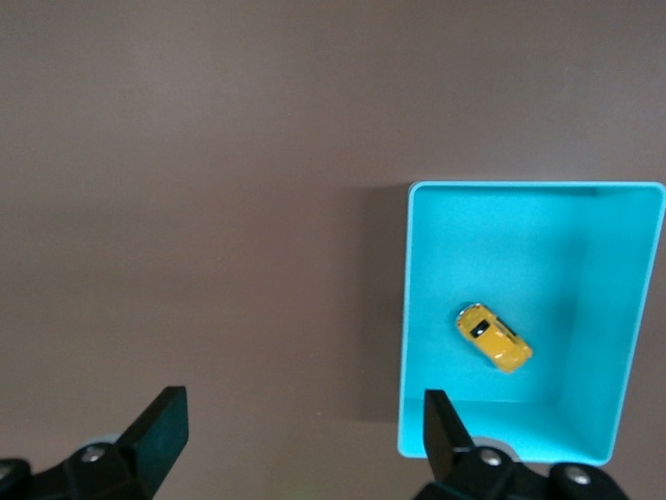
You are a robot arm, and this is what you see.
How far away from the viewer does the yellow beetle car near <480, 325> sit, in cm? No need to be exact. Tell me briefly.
The distance from the camera to the yellow beetle car near <480, 325> is 49 cm.
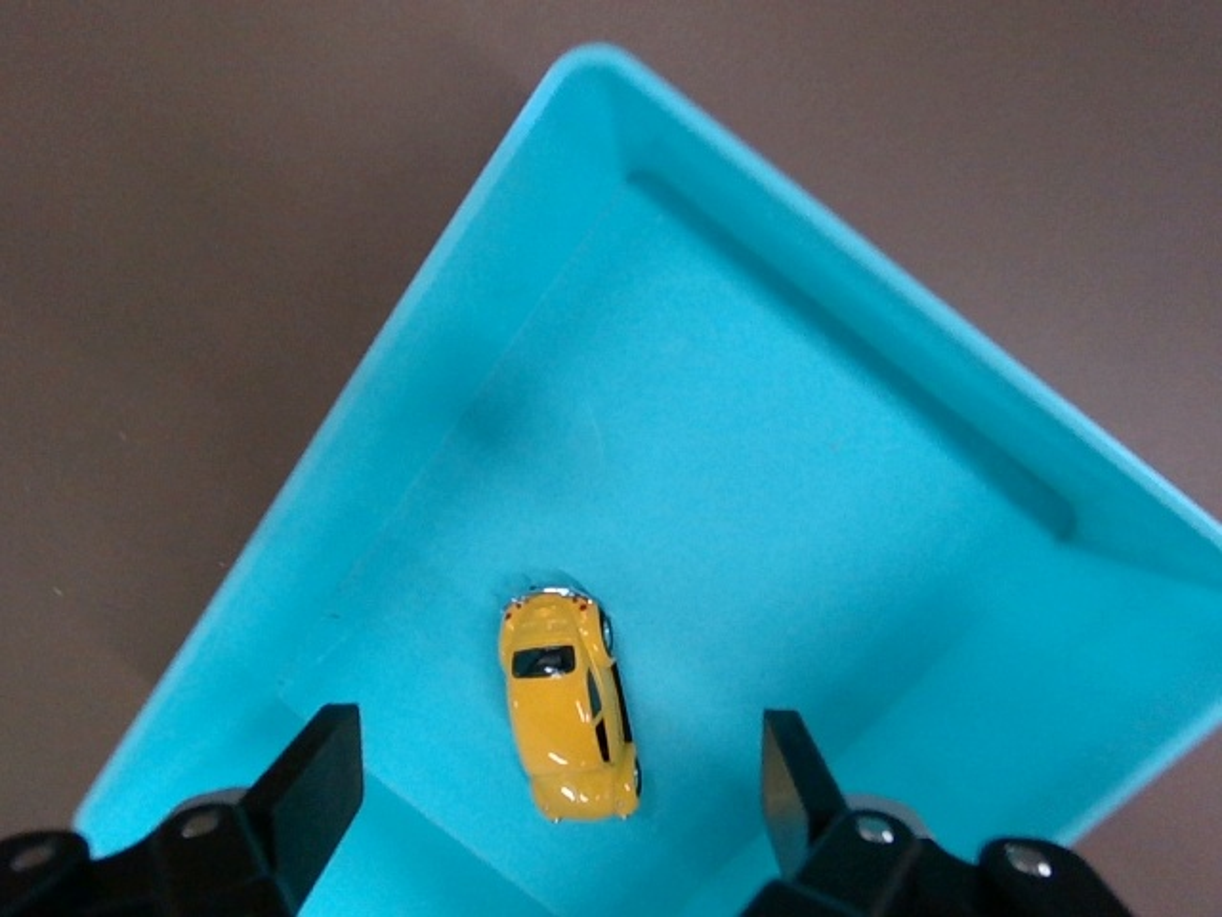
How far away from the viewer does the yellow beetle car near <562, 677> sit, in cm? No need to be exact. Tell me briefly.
The distance from the camera to the yellow beetle car near <562, 677> is 29 cm.
